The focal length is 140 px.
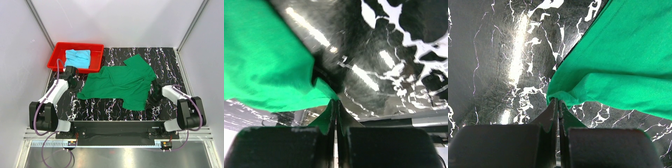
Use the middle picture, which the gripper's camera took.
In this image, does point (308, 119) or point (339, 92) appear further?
point (308, 119)

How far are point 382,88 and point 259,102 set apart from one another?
0.568 feet

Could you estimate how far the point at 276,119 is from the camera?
32.2 cm

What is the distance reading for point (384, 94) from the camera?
0.14 m

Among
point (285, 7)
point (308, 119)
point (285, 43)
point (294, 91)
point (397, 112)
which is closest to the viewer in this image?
point (285, 7)

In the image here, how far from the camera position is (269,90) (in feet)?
0.54

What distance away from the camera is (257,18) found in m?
0.09

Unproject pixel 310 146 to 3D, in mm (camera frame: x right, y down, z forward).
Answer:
(-6, 14, 32)

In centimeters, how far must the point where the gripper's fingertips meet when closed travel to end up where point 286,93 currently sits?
6.2

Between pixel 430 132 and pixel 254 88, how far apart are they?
0.25 meters

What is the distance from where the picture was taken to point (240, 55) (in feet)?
0.39

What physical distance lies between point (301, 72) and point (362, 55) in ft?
0.19

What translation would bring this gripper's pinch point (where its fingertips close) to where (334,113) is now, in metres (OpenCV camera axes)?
(-0.001, 0.002, -0.043)

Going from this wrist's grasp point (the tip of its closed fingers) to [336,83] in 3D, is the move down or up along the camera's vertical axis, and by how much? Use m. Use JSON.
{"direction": "up", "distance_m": 0.021}

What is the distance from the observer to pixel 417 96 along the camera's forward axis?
0.449 feet

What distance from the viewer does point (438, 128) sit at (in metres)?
0.19

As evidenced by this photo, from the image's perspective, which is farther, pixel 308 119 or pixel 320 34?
pixel 308 119

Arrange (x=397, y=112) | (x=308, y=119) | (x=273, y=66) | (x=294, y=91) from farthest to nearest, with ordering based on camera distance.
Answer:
(x=308, y=119) > (x=397, y=112) > (x=294, y=91) > (x=273, y=66)

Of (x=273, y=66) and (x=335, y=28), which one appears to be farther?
(x=273, y=66)

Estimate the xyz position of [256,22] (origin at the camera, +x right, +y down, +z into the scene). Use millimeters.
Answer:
(-53, -41, 89)

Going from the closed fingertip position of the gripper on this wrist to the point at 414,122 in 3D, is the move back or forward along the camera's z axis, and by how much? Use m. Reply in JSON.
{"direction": "forward", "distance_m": 0.053}

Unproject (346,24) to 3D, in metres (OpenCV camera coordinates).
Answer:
(0.005, -0.037, 0.083)

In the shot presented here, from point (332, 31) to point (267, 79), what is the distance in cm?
9.6

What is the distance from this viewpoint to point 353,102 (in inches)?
6.82

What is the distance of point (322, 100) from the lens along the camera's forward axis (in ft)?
0.55
